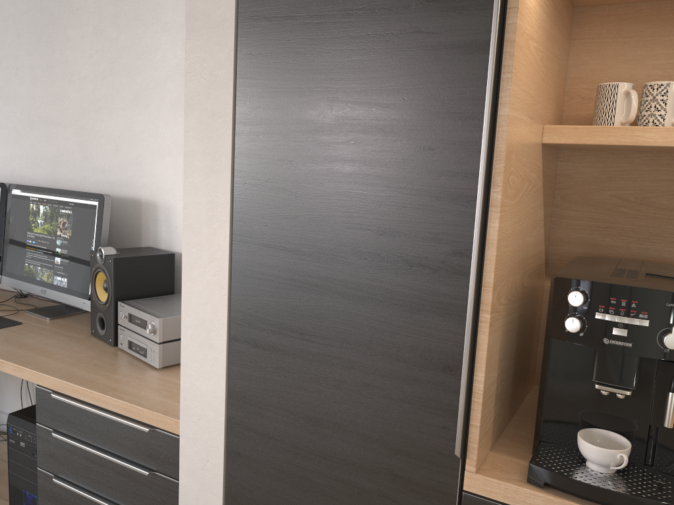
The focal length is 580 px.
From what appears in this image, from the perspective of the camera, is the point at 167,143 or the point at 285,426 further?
the point at 167,143

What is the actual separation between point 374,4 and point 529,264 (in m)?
0.69

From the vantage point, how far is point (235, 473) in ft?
4.80

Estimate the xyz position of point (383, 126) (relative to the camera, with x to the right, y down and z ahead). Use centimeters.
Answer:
(9, -25, 117)

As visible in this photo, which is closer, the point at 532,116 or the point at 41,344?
the point at 532,116

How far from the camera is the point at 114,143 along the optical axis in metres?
2.41

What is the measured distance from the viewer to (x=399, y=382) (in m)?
1.21

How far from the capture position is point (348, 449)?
4.24 feet

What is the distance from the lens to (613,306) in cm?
110

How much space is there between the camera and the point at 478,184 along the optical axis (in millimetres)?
1090

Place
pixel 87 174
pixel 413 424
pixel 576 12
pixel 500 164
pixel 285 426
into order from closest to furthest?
pixel 500 164 → pixel 413 424 → pixel 285 426 → pixel 576 12 → pixel 87 174

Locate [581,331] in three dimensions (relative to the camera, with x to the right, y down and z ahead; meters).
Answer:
(0.48, 0.15, 1.14)

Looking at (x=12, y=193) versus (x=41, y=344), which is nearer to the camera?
(x=41, y=344)

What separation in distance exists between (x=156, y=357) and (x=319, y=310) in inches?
33.0

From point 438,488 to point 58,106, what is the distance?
227 centimetres

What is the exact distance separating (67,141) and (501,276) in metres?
2.12

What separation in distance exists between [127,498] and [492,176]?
1.37 meters

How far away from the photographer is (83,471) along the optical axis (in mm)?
1768

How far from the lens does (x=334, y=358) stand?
4.22 feet

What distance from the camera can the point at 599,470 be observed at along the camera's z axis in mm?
1108

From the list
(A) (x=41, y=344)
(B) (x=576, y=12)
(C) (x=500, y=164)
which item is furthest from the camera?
(A) (x=41, y=344)

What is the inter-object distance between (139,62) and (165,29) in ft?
0.60

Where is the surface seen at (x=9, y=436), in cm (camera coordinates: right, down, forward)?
(-112, 63, 200)
